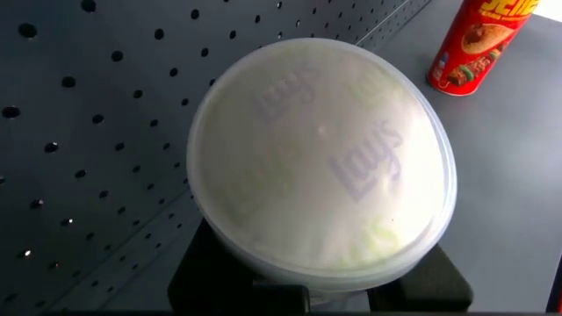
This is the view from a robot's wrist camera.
[request] Can you tell how far the spot at pixel x=495, y=244 is from the camera?
(A) 41.7 cm
(B) 25.8 cm
[reply] B
[request] Is the spot at pixel x=456, y=114 nearer the camera than the spot at pixel x=158, y=157, or is it the reverse?
(A) the spot at pixel x=456, y=114
(B) the spot at pixel x=158, y=157
[reply] B
[request] Can you tell me which is farther away, the spot at pixel x=385, y=23 or the spot at pixel x=486, y=34?
(A) the spot at pixel x=486, y=34
(B) the spot at pixel x=385, y=23
[reply] B
